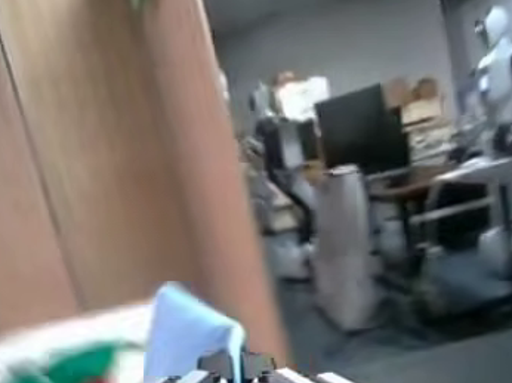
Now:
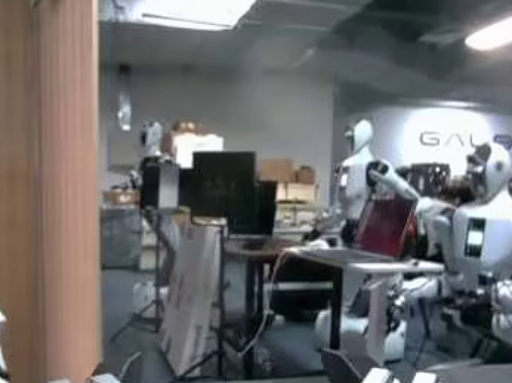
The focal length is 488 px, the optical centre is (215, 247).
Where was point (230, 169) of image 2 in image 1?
[355, 110]
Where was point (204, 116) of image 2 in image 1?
[302, 60]
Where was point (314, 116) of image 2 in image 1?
[422, 21]
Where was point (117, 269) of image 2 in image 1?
hidden
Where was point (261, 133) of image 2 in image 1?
[366, 59]
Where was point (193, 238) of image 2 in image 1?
[330, 191]
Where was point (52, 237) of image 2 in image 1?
[204, 225]
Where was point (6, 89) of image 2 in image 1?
[129, 98]
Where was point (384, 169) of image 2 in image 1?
out of view
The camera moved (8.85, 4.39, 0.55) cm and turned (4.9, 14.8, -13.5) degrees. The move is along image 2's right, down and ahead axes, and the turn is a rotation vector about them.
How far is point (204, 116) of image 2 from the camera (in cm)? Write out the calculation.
In image 1: (302, 60)
Lens distortion: small
With the camera's turn undone = (302, 60) rotated by (-4.9, -14.8, 13.5) degrees = (210, 119)
Disparity in x = 210 - 204 = 6 px, too small to triangulate
Depth ~ 689.9 cm
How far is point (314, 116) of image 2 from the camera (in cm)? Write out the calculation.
In image 1: (422, 21)
Lens distortion: small
With the camera's turn undone = (422, 21) rotated by (-4.9, -14.8, 13.5) degrees = (319, 119)
Disparity in x = 319 - 314 = 5 px, too small to triangulate
Depth ~ 678.0 cm
